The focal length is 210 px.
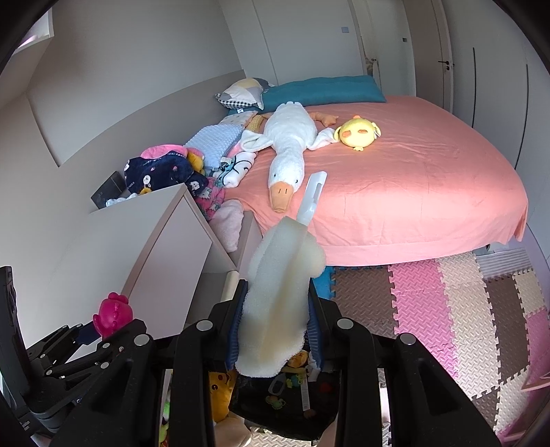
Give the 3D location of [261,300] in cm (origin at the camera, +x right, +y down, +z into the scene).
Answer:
(-0.6, 3.8, 10.0)

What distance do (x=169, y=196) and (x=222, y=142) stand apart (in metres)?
0.642

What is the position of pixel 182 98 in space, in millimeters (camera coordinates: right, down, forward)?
(-599, -821, 1120)

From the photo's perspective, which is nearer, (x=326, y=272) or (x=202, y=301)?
(x=202, y=301)

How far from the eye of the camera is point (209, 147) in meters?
0.908

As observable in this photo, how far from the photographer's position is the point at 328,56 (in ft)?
6.705

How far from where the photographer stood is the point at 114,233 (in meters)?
0.369

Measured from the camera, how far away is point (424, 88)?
1926 millimetres

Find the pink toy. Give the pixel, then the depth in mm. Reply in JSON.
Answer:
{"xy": [113, 313], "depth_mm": 136}

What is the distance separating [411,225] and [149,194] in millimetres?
905

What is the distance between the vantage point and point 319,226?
81.6 cm

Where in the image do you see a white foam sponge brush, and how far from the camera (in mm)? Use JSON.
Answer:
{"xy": [278, 296], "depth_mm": 101}

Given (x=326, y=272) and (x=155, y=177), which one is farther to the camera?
(x=326, y=272)

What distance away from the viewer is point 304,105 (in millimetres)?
1570

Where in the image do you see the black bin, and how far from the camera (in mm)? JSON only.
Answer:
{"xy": [285, 400], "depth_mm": 596}

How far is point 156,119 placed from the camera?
0.903m

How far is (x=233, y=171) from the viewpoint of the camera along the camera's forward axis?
0.876 m

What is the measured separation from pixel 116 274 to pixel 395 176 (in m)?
0.896

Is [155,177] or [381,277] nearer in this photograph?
[155,177]
